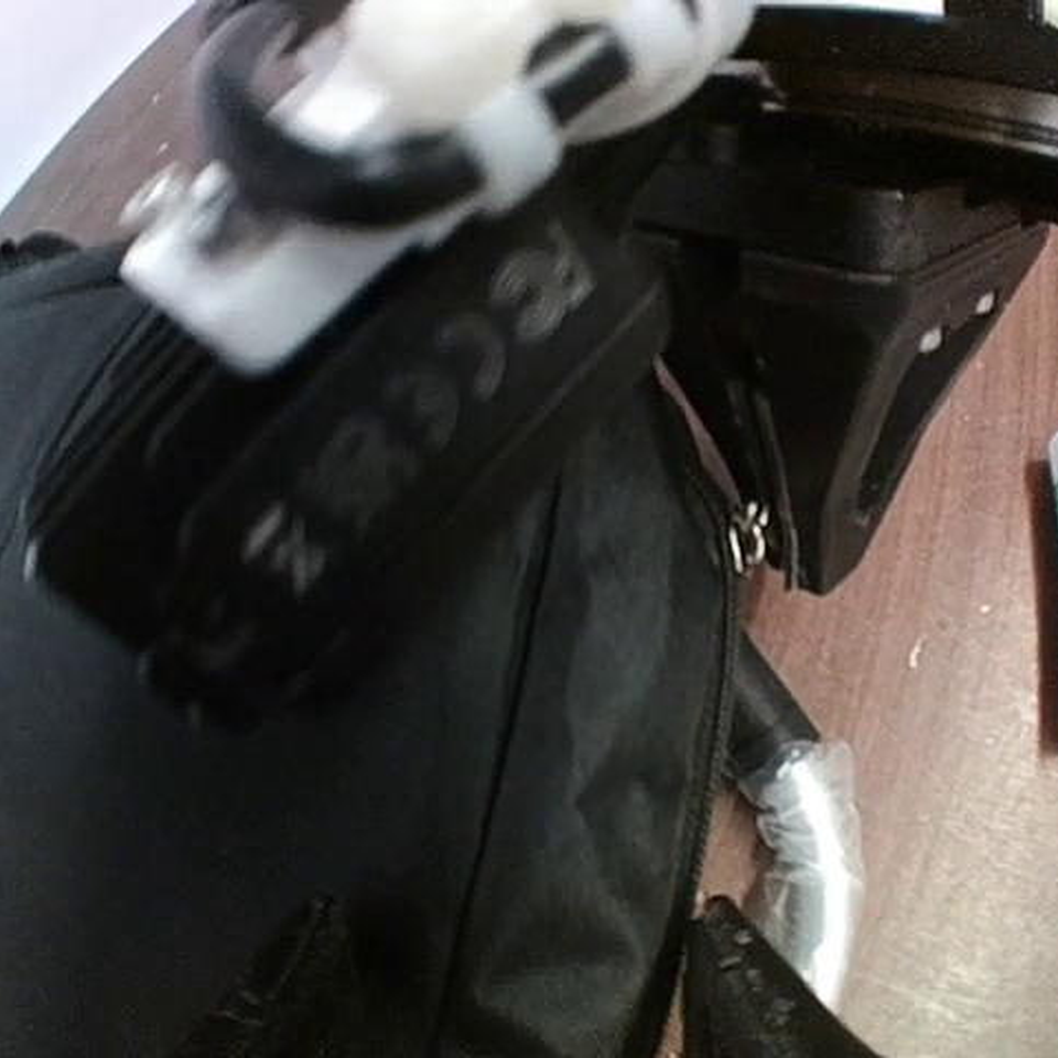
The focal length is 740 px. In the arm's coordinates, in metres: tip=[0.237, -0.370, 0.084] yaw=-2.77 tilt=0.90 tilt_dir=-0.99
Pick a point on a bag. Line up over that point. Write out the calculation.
Bag: at (42, 865)
Going straight down, the gripper lands at: (518, 935)
Gap right in the picture ~ -0.083 m
Gap up in the picture ~ 0.004 m
Picture right, in the arm's axes = (cos(yaw), sin(yaw)) = (cos(-2.77), sin(-2.77)) = (-0.932, -0.363)
Picture up, in the arm's axes = (-sin(yaw), cos(yaw)) = (0.363, -0.932)
Move = gap right * picture right + gap up * picture up = -0.083 * (-0.932, -0.363) + 0.004 * (0.363, -0.932) = (0.079, 0.026) m
New position = tip + move = (0.237, -0.370) + (0.079, 0.026) = (0.316, -0.344) m
Distance to move = sqrt(0.079**2 + 0.026**2) = 0.083 m
Lined up before moving (within 0.02 m)? 0.083 >= 0.02, so no
